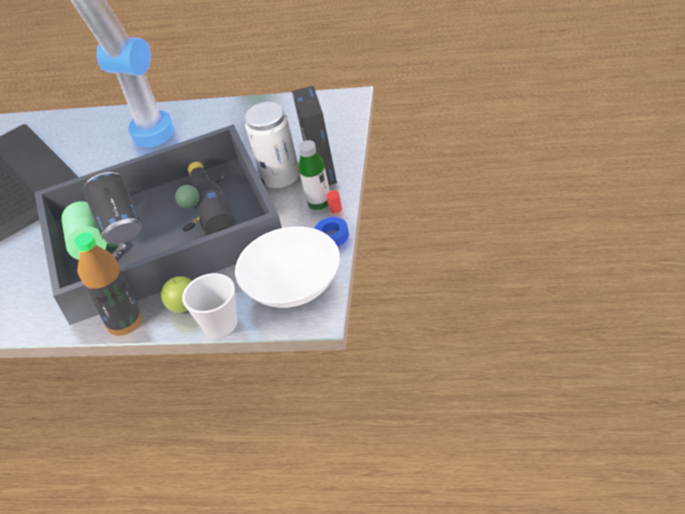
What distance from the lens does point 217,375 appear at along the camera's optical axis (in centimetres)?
223.0

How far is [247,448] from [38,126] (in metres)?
0.864

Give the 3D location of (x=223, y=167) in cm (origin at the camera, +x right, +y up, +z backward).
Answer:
(-23.6, 17.8, -179.4)

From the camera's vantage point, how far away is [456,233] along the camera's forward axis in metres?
2.454

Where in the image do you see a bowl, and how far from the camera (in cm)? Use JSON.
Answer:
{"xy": [288, 266], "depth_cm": 156.5}

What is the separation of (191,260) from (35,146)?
0.599 m

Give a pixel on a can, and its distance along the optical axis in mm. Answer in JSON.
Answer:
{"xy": [112, 207], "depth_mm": 1566}

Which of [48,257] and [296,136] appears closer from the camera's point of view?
[48,257]

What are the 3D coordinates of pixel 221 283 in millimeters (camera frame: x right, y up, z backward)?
(-199, -43, -1482)

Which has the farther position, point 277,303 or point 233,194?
point 233,194

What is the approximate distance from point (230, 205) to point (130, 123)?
35.0cm

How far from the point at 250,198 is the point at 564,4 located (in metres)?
1.914

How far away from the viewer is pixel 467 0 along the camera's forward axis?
329.7cm

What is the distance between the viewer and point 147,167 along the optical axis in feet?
5.736

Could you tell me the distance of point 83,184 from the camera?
1722mm

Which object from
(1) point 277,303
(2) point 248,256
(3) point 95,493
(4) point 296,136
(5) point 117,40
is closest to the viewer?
(1) point 277,303

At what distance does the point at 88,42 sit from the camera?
3.505 meters

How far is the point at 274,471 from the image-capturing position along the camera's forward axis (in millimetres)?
2011

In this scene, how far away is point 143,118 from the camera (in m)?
1.851
